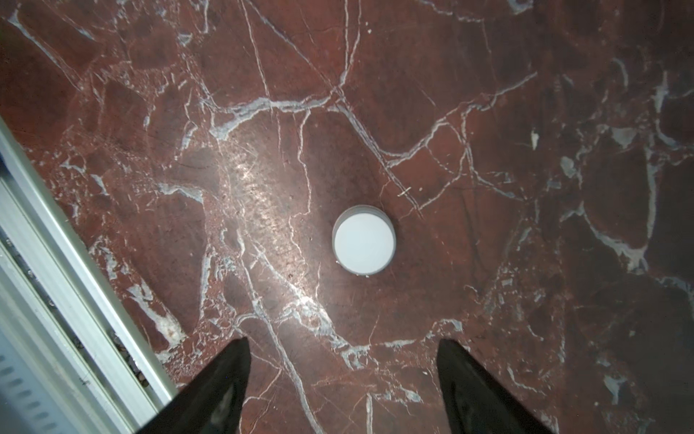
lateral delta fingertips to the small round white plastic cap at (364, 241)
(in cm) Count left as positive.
-1.4
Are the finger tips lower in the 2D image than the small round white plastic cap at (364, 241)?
yes
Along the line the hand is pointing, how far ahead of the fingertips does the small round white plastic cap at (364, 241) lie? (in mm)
64
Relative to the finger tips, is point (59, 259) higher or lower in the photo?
higher
